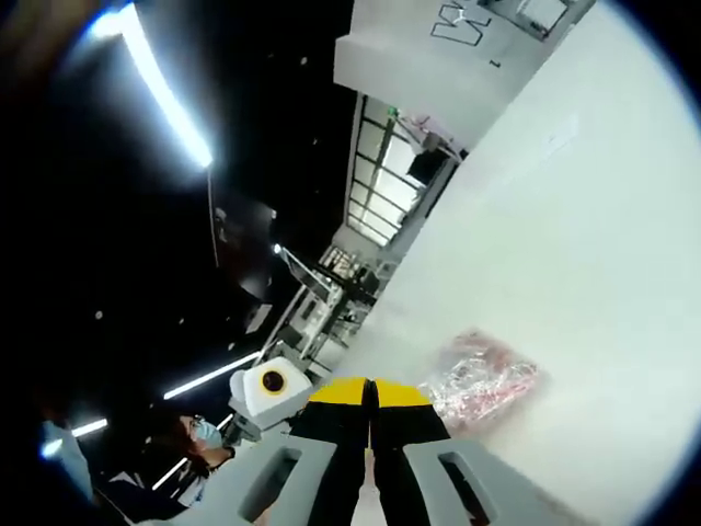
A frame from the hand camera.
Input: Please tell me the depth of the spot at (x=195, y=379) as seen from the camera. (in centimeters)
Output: 320.3 centimeters
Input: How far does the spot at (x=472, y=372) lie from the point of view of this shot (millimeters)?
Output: 129 millimeters
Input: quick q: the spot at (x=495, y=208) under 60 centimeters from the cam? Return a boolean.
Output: true
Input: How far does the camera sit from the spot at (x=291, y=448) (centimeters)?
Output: 5.1 centimeters
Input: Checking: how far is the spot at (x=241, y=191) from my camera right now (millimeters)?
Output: 676 millimeters
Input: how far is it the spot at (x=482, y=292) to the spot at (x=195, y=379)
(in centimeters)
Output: 490.9 centimeters
